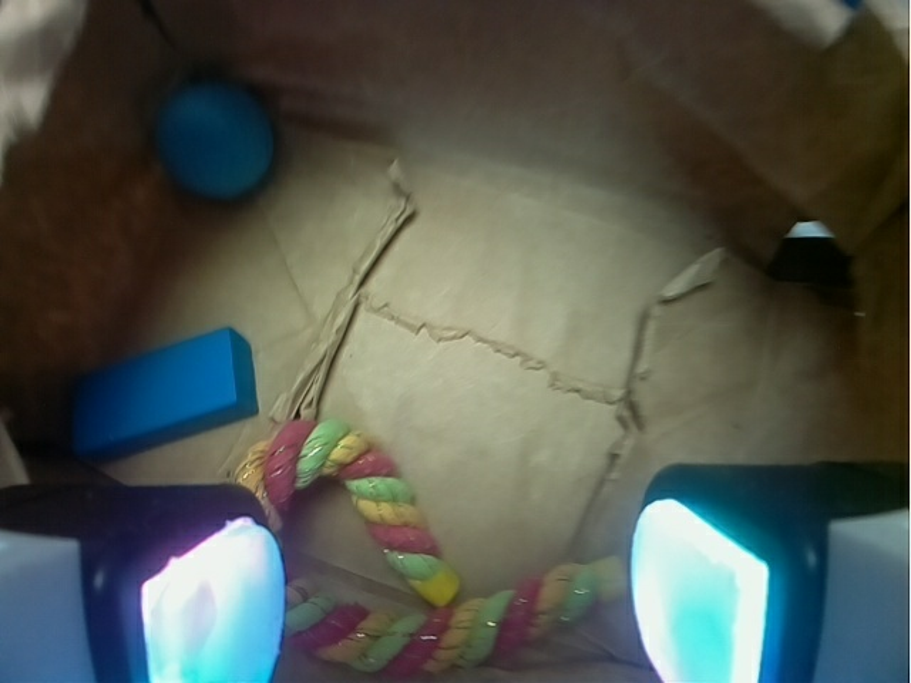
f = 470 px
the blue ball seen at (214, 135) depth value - 157 millimetres
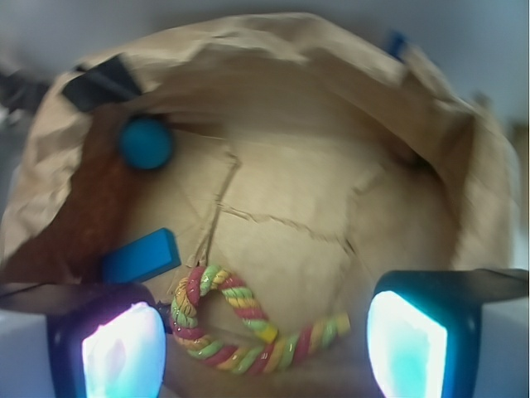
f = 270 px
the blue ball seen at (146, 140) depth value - 211 millimetres
